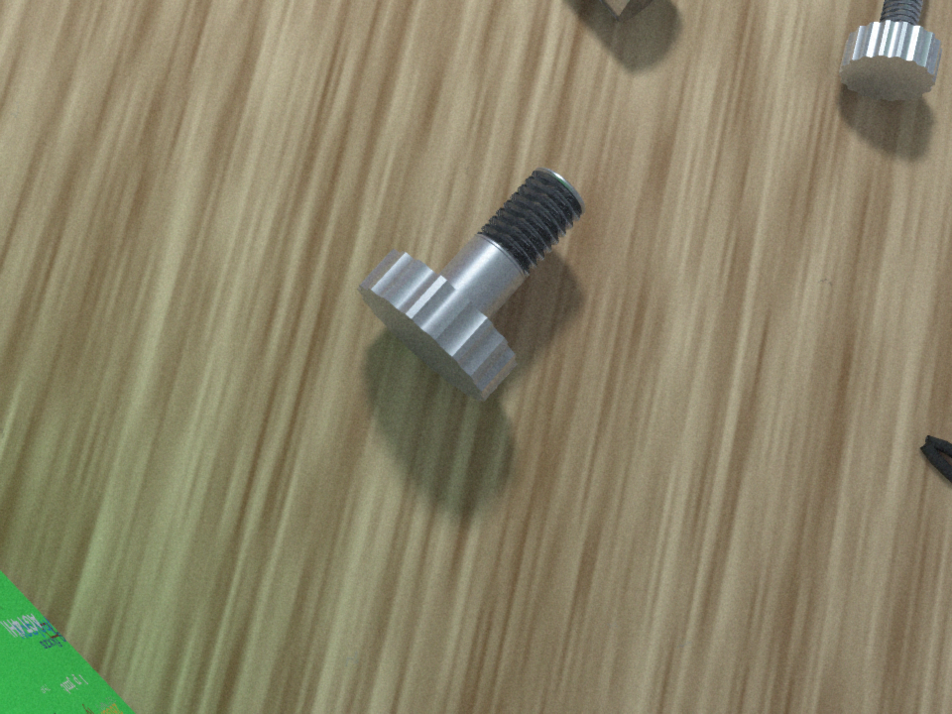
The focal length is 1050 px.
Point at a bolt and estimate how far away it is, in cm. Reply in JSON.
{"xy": [477, 276], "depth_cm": 28.9}
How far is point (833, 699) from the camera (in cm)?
31.3
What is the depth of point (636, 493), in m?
0.317
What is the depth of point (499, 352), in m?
0.281
